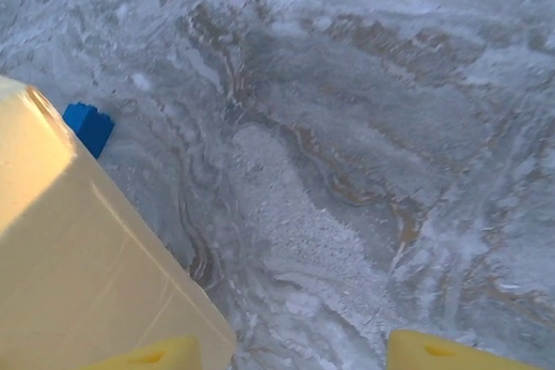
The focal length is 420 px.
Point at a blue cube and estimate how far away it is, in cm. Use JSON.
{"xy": [88, 127], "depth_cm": 38.1}
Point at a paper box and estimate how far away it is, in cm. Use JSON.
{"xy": [42, 247], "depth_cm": 11.7}
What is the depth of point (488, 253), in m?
0.243
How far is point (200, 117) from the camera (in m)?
0.365
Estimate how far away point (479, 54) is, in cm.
28.4
